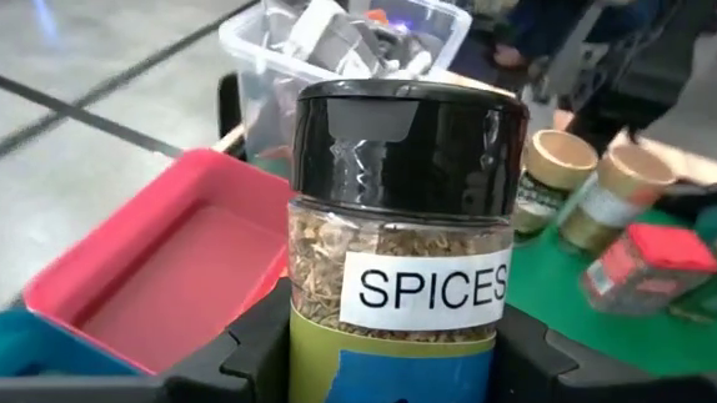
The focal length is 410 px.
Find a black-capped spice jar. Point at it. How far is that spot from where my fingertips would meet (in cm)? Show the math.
Where the fingertips would meet: pixel (369, 299), depth ≈ 11.0 cm
Black-capped spice jar: pixel (401, 250), depth ≈ 6.5 cm
Forward = object depth − fingertip depth = 6.5 − 11.0 = -4.5 cm
Right of the fingertips ≈ 0.1 cm
Down from the fingertips ≈ -1.6 cm
Distance = √(forward² + right² + down²) = √((-4.5)² + 0.1² + (-1.6)²) = 4.8 cm
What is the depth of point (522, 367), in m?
0.067
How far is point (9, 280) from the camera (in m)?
1.221
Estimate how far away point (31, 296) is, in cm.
25.1
